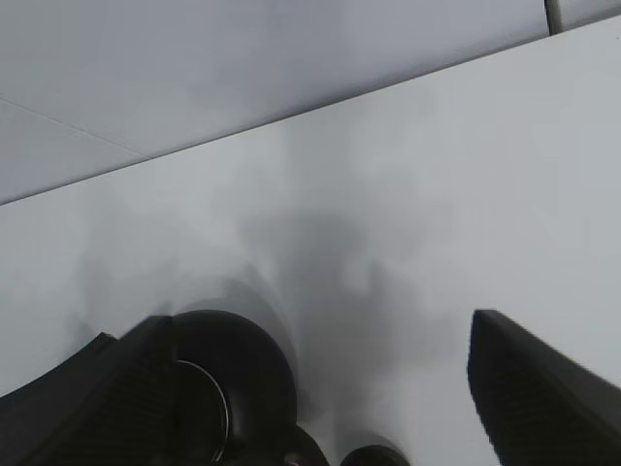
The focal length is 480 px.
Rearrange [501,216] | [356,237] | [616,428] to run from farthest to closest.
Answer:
[356,237] → [501,216] → [616,428]

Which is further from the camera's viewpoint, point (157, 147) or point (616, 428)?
point (157, 147)

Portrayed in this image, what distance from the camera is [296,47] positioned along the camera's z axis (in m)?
0.402

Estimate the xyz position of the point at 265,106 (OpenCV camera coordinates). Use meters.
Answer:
(-0.045, -0.109, 0.483)

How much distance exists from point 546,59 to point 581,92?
1.54 inches

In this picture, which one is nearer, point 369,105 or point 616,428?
point 616,428

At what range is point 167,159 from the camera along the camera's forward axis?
1.812 ft

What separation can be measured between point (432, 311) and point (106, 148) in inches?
15.65

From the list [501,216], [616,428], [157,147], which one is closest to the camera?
[616,428]

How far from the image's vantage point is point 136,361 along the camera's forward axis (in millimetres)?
91

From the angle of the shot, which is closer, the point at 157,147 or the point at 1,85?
the point at 1,85

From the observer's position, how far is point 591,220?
0.328 meters

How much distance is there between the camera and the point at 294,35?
388 mm

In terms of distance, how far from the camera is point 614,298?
308 mm

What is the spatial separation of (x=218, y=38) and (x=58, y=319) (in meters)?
0.383

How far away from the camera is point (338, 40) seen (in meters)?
0.397

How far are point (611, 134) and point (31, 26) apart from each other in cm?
42.3

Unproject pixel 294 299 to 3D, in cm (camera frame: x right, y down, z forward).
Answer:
(-1.4, 7.2, 42.0)

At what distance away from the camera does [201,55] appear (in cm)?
40.5

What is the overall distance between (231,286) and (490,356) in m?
0.379

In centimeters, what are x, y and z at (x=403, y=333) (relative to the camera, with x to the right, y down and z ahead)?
(7.0, 8.8, 36.6)

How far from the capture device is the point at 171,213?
0.525 meters

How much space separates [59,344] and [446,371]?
1.836 feet
